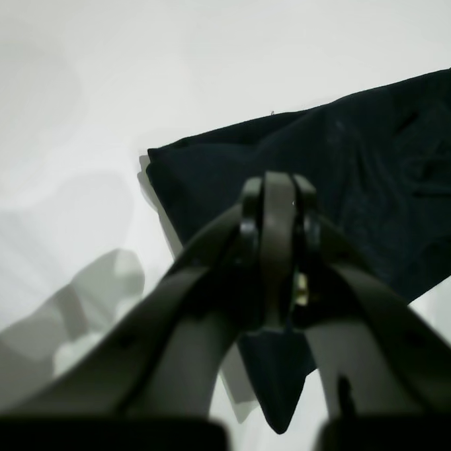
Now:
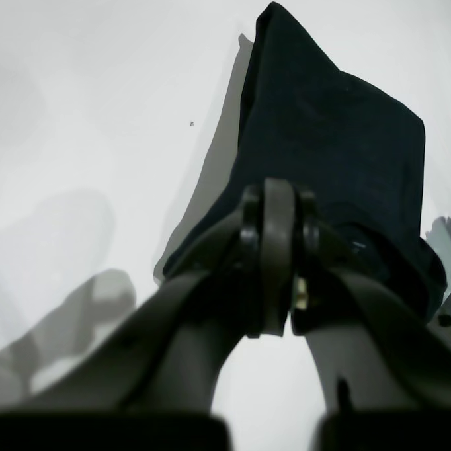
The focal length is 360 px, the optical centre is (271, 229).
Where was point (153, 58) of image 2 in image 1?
[250, 48]
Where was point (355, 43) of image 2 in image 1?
[428, 52]
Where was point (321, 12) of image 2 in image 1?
[399, 20]
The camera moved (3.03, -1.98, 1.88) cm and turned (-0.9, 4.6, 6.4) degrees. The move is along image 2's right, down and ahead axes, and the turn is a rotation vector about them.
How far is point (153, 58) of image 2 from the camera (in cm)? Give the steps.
Same point in image 1: (250, 48)
Lens distortion: small
Corrected for the turn = (250, 48) rotated by (0.9, -4.6, -6.4) degrees = (200, 44)
Parallax in x = 200 − 153 = 47 px
Pixels from centre = 200 − 271 = -71 px
Depth = (focal length × move right − pixels from centre × move ahead) / parallax = (360 × 3.03 − (-71) × 1.88) / 47 = (1090.8 − (-133.48)) / 47 = 1224.28 / 47 = 26.0 cm
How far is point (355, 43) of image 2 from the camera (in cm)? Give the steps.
Same point in image 1: (428, 52)
Lens distortion: small
Corrected for the turn = (428, 52) rotated by (0.9, -4.6, -6.4) degrees = (376, 36)
Parallax in x = 376 − 355 = 21 px
Pixels from centre = 376 − 271 = 105 px
Depth = (focal length × move right − pixels from centre × move ahead) / parallax = (360 × 3.03 − 105 × 1.88) / 21 = (1090.8 − 197.4) / 21 = 893.4 / 21 = 42.5 cm
